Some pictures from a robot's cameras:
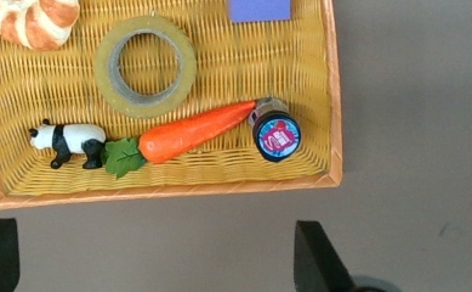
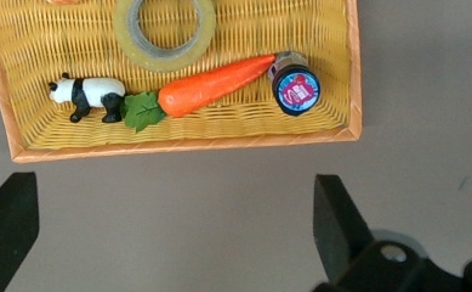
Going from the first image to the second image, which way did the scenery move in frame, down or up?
Up.
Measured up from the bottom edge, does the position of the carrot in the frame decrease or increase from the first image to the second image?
Increase.
